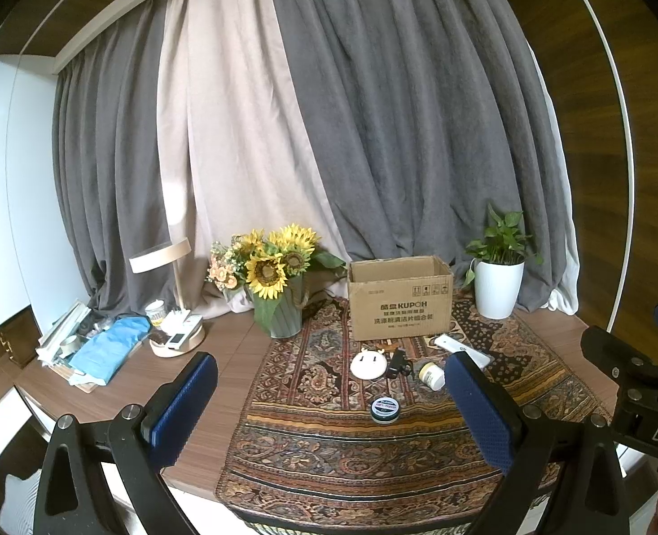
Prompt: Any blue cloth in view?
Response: Yes.

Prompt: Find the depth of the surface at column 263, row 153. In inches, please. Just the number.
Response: 26.6

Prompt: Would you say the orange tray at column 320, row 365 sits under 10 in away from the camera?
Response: Not visible.

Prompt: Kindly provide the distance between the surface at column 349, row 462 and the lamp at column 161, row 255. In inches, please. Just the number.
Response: 22.7

